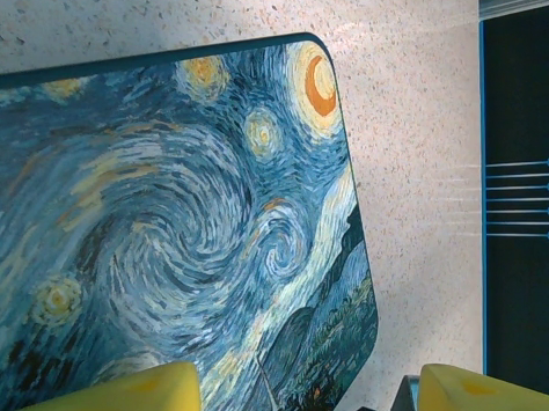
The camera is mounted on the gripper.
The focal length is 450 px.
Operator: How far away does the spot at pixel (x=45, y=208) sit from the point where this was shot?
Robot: 3 inches.
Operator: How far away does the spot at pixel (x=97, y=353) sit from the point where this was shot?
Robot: 4 inches.
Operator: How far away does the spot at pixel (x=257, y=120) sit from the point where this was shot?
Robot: 5 inches.
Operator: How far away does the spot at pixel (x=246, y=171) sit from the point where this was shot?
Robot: 5 inches.
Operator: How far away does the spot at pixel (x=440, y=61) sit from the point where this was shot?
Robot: 20 inches.
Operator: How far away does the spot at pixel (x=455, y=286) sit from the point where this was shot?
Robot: 21 inches.
